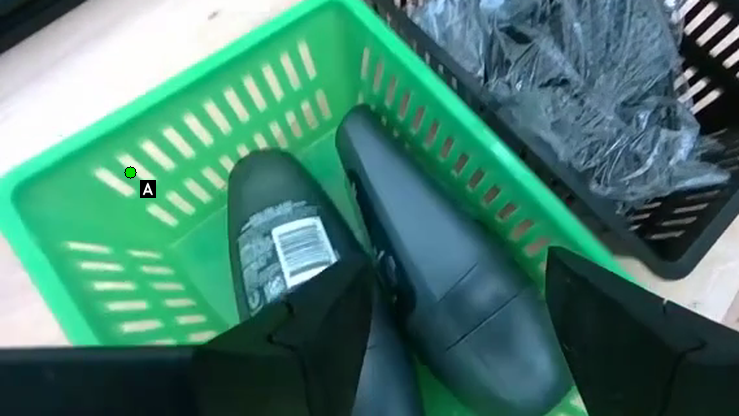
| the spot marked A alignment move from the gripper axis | left by 93 mm; up by 19 mm |
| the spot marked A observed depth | 119 mm |
